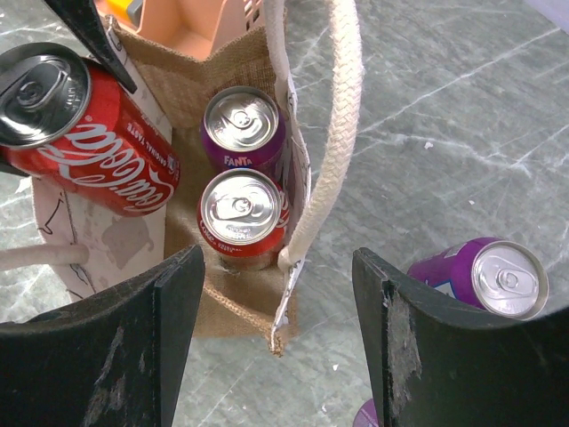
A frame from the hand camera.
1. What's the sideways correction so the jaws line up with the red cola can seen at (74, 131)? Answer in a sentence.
The side-to-side move that centers the gripper on the red cola can seen at (74, 131) is 0.096 meters to the left.
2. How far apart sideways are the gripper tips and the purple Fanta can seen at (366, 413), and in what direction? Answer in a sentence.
The lateral offset of the purple Fanta can seen at (366, 413) from the gripper fingertips is 0.067 meters to the right.
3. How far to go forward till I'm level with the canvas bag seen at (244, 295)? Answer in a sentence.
The approach-axis offset between the TCP and the canvas bag seen at (244, 295) is 0.065 meters.
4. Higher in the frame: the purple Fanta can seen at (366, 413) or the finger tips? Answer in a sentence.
The finger tips are higher in the frame.
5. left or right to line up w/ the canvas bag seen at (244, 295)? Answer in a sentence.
With respect to the fingers, the canvas bag seen at (244, 295) is located on the left.
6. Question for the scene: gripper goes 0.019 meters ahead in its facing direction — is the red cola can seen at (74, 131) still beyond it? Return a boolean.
True
